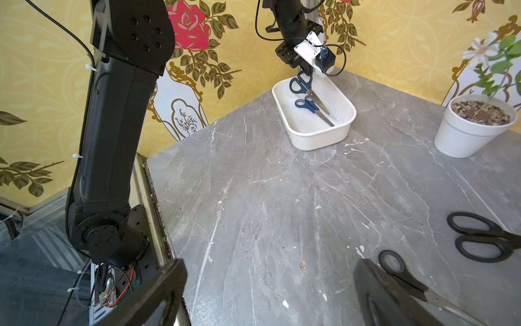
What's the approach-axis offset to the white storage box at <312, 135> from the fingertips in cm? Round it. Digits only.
33
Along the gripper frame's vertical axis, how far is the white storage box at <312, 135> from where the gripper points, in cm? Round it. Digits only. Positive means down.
4
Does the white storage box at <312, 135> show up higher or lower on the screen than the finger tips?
Higher
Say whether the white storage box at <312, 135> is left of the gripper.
No
